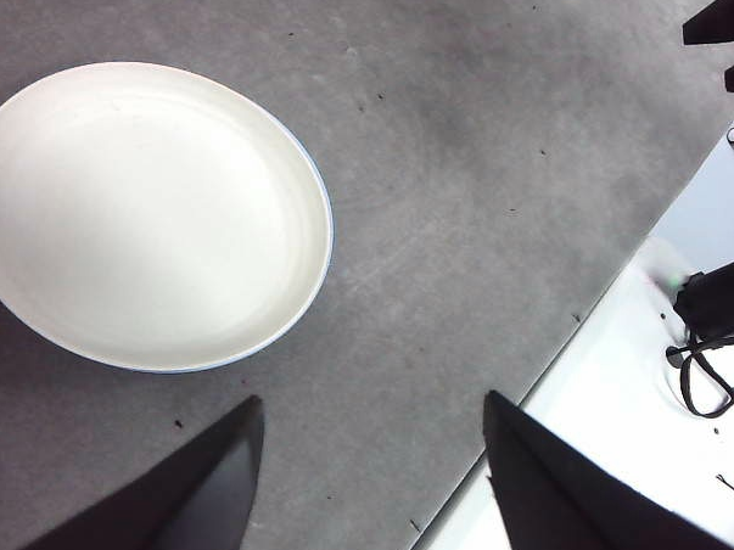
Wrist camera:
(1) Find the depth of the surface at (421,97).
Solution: 48.5 centimeters
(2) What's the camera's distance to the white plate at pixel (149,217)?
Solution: 34.4 centimeters
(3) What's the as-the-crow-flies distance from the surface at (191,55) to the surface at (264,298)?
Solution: 19.6 centimeters
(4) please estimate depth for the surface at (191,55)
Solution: 41.1 centimeters
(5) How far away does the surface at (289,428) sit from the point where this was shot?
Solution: 34.4 centimeters
